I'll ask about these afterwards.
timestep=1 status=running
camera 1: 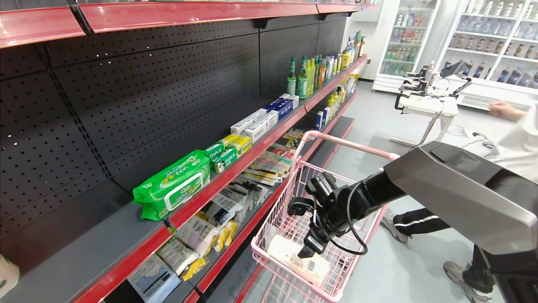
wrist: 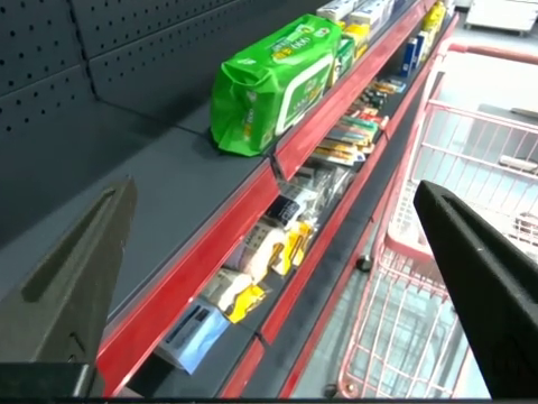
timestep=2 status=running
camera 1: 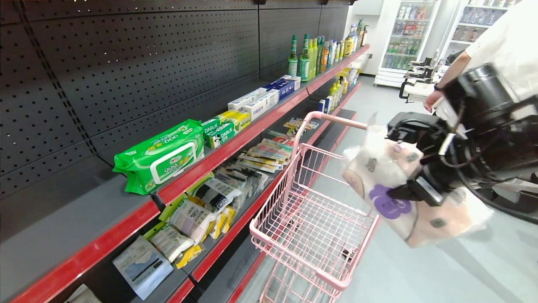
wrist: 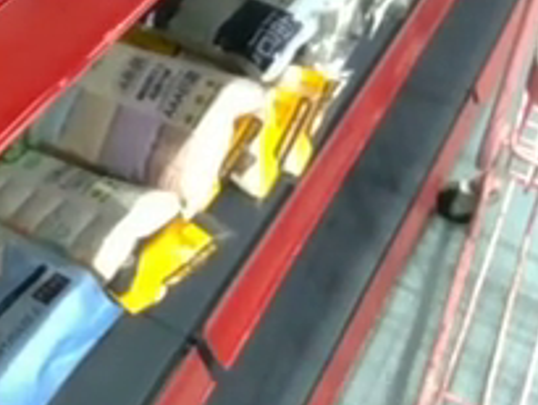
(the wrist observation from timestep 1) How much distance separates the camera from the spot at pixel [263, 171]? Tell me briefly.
Somewhere near 422 millimeters.

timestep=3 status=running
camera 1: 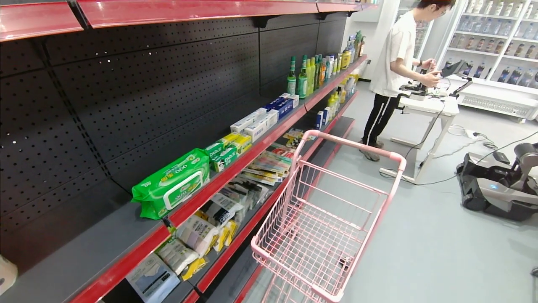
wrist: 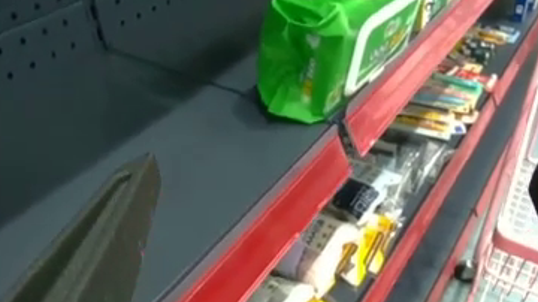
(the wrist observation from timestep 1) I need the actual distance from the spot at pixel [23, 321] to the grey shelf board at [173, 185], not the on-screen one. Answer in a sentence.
It comes to 327 millimeters.

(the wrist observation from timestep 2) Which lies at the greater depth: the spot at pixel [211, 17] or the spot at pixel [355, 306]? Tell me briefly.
The spot at pixel [355, 306], by depth.

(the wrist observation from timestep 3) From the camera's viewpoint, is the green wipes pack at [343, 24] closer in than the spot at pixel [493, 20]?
yes

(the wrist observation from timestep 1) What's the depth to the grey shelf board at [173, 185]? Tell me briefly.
Roughly 393 millimeters from the viewpoint.

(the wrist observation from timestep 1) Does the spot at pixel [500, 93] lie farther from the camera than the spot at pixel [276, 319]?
yes

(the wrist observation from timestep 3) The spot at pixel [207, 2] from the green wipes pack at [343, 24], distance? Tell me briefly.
363 millimeters

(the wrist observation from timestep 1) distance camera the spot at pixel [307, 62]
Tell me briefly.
414 millimeters.

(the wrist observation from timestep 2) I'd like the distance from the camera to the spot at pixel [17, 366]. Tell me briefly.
Depth: 589 millimeters.

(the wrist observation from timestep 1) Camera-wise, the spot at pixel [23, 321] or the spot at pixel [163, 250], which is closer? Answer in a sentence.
The closer one is the spot at pixel [23, 321].

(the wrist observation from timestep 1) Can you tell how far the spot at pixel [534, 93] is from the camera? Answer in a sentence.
I'd estimate 2595 millimeters.

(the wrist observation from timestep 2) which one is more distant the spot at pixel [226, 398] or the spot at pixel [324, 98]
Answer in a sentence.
The spot at pixel [226, 398] is deeper.

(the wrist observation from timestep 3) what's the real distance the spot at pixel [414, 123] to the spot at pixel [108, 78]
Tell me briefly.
Estimated: 725 millimeters.

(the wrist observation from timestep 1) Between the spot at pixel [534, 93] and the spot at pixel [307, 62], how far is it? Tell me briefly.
About 2859 millimeters.

